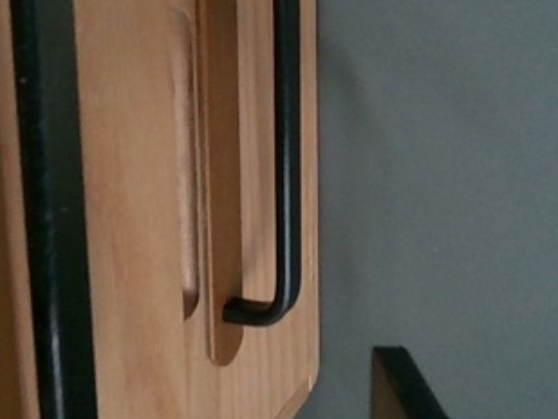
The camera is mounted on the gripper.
Q1. Taking point (186, 15) as the closer one, how much farther is point (483, 76)? Roughly is fine. Spell it out.
A1. twelve centimetres

Q2. Relative to point (46, 389), how far back does point (161, 89) sit? Roughly is fine. Spell it out.
A2. nine centimetres

Q3. Are the camera and point (423, 369) separated by more than 19 centimetres?
A3. yes

Q4. How far off is point (423, 369) from point (497, 351)? Roughly is fine. Spell it out.
A4. four centimetres

Q5. Give me the depth of point (472, 134). Roughly is fine. Spell it out.
A5. thirty-eight centimetres

Q6. What is the depth value of point (497, 351)? Roughly is fine. Spell it out.
A6. forty-one centimetres

Q7. For the log: distance between point (483, 76) and point (46, 389)? Roughly is fine. Spell it out.
A7. twenty-nine centimetres

